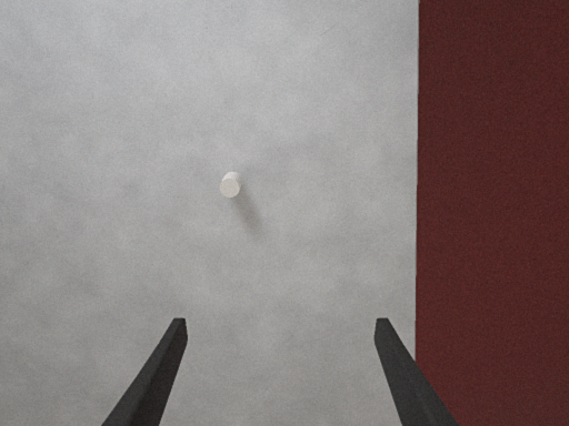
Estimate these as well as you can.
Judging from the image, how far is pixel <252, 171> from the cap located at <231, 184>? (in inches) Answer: 1.3
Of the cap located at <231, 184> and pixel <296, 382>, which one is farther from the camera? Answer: pixel <296, 382>
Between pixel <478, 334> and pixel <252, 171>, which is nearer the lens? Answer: pixel <252, 171>
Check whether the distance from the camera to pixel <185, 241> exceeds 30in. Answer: no
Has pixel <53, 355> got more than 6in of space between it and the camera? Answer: yes
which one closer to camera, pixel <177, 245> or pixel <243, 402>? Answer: pixel <177, 245>
